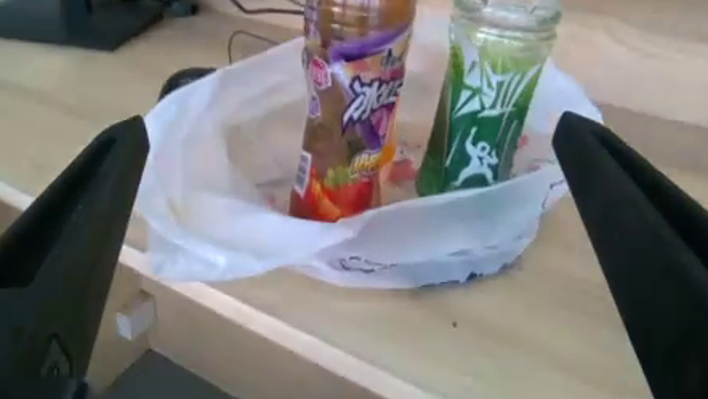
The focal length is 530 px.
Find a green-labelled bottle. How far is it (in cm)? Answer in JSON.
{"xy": [495, 74], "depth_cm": 32.4}
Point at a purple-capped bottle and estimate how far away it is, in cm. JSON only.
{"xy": [356, 56], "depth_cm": 28.7}
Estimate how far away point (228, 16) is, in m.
0.839
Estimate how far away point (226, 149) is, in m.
0.429
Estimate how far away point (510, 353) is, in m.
0.301
